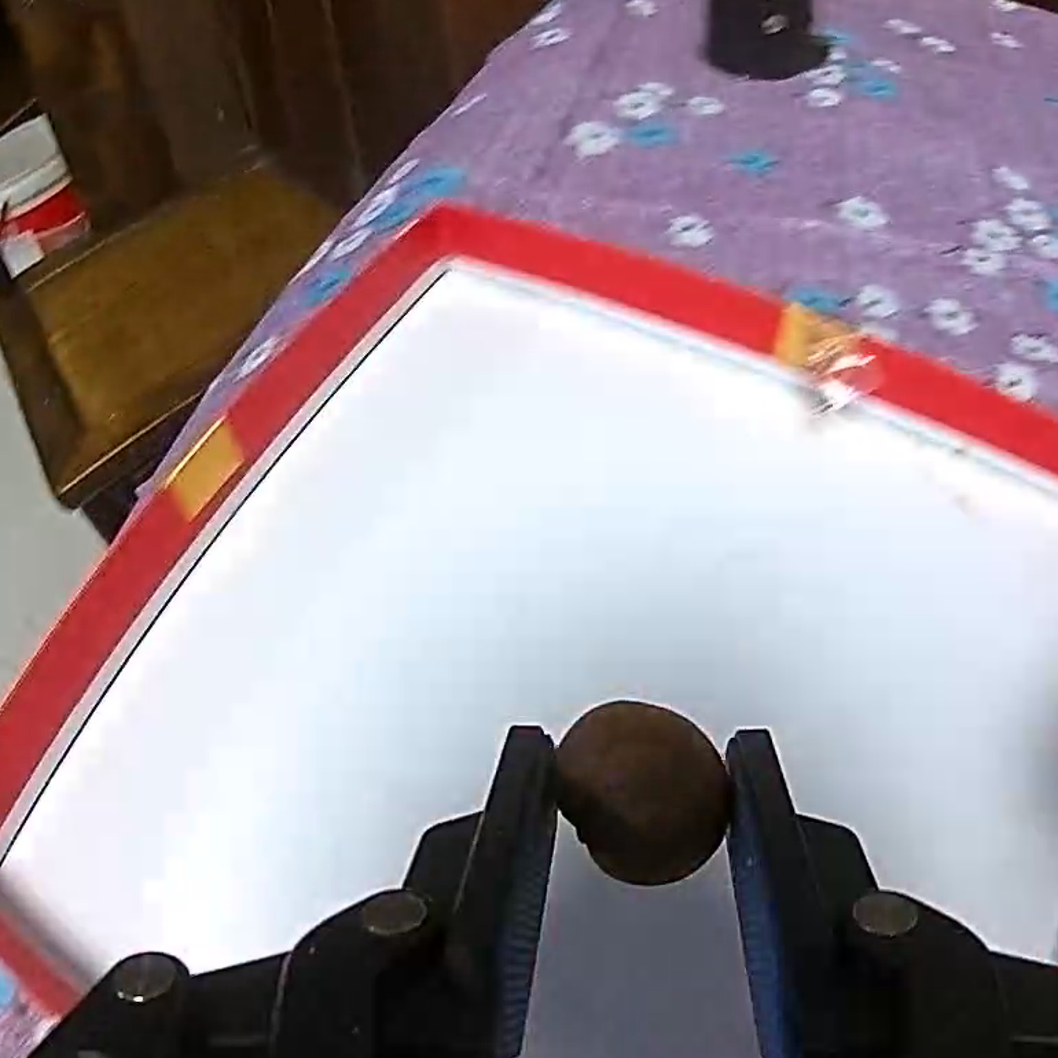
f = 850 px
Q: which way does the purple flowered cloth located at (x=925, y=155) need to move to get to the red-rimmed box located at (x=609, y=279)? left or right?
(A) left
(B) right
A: A
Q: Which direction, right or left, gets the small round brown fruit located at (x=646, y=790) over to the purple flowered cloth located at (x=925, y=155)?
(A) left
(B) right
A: B
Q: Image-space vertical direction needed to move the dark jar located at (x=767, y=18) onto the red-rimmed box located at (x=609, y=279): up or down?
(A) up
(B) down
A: B
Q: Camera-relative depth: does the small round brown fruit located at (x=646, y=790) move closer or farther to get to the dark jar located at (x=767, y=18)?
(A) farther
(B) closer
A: A
